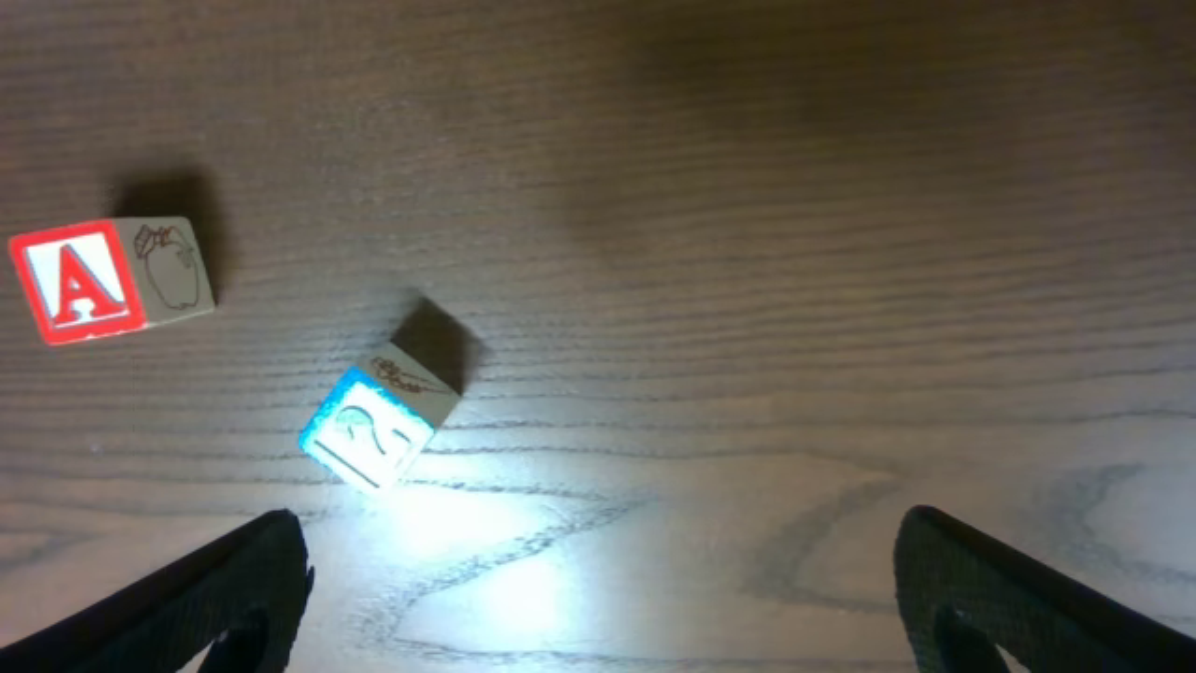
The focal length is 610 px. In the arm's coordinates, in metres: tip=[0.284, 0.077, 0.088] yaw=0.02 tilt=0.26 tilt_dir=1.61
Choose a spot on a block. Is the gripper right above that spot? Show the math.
Block: pixel (109, 272)
Spot straight below the gripper: (595, 392)
Offset right in the picture ≈ -0.127 m
Offset up in the picture ≈ 0.040 m
Picture right, in the arm's axes = (cos(yaw), sin(yaw)) = (cos(0.02), sin(0.02)) = (1.000, 0.020)
Picture up, in the arm's axes = (-sin(yaw), cos(yaw)) = (-0.020, 1.000)
Move = offset right * picture right + offset up * picture up = -0.127 * (1.000, 0.020) + 0.040 * (-0.020, 1.000) = (-0.128, 0.037) m
Goal = tip + move = (0.284, 0.077) + (-0.128, 0.037) = (0.156, 0.114) m
Length of the move = sqrt((-0.128)^2 + 0.037^2) = 0.133 m
Lined up (within 0.02 m)? 0.133 >= 0.02, so no
